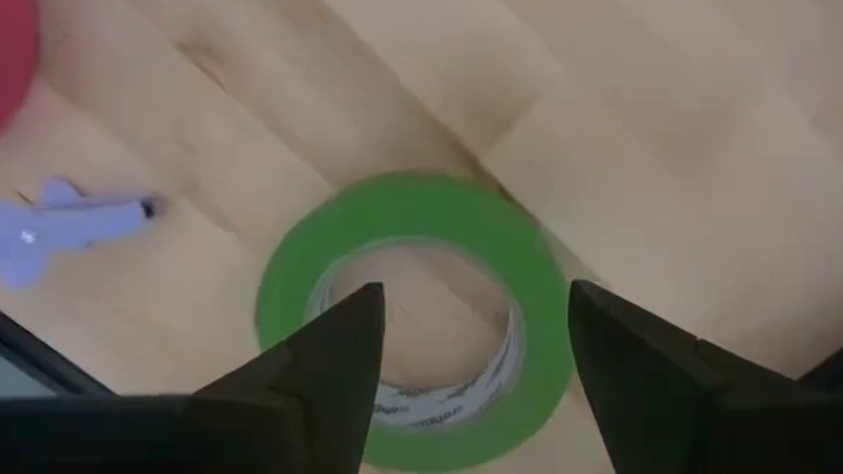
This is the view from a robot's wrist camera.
Q: Quick sanity check: is the green tape closer than 10 centimetres to the end effector tips? Reply YES or NO.
A: YES
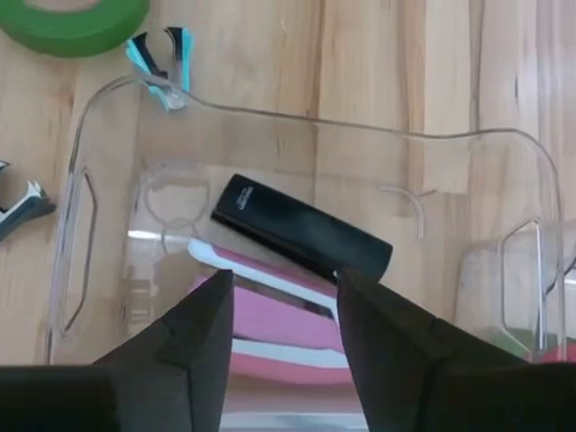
Q: Quick sanity check: is the pink stapler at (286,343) closer than 40 centimetres to the end effector tips? Reply YES or NO.
A: YES
